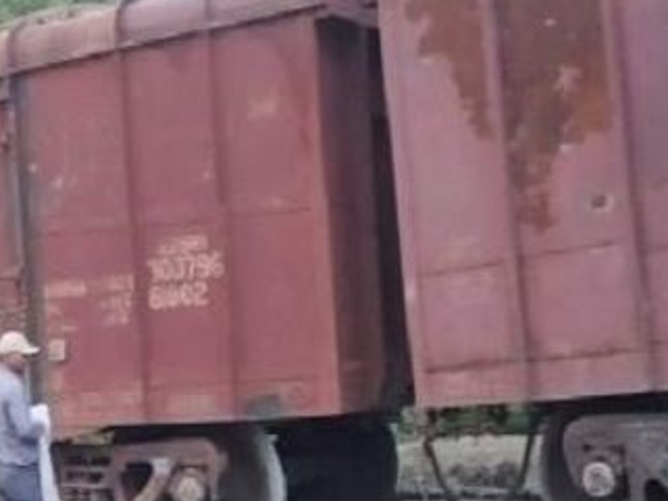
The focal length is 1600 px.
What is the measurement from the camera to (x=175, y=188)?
34.4ft

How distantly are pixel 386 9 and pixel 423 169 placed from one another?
1017 mm

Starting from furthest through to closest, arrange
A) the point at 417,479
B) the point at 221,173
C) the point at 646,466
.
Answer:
the point at 417,479 → the point at 221,173 → the point at 646,466

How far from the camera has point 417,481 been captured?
46.7 ft

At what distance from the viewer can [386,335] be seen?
10.4m

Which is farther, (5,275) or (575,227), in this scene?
(5,275)

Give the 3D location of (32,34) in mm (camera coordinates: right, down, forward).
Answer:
(-2128, -1535, 11216)

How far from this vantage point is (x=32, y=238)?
11.1 metres

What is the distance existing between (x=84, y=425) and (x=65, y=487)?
545mm

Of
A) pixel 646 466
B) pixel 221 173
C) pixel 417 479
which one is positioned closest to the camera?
pixel 646 466

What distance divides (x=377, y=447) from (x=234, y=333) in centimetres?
184

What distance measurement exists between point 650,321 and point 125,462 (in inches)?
150

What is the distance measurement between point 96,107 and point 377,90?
6.29 feet

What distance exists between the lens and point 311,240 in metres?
9.95

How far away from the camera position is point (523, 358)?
907 centimetres

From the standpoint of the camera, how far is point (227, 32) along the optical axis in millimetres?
10287

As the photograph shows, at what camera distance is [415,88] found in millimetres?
9557

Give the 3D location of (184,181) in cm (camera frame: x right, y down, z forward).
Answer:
(-98, -45, 1046)

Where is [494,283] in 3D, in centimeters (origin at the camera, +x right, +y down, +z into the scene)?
(90, 19, 920)

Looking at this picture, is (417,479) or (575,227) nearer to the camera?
(575,227)

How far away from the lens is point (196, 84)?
10.4 meters

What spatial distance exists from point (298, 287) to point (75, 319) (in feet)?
5.79
